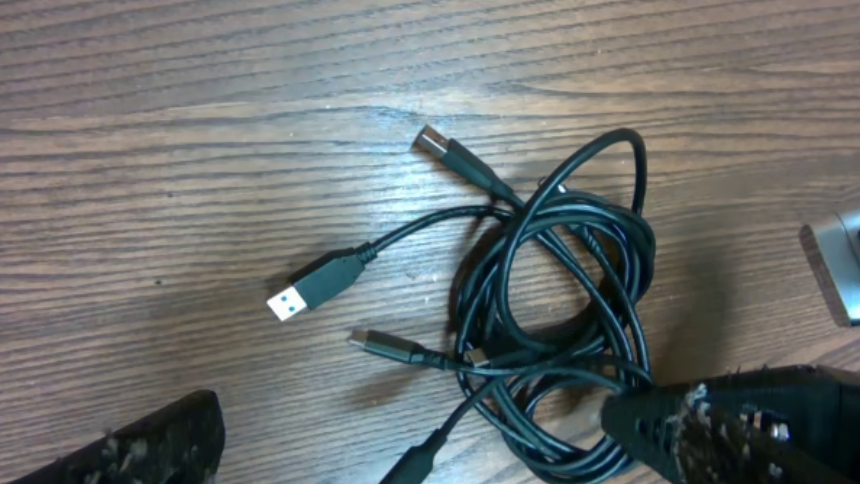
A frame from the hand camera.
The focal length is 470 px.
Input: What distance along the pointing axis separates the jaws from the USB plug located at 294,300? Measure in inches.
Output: 4 in
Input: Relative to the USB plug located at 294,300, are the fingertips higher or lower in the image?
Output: Lower
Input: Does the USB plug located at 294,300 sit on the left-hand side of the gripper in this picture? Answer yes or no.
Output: Yes
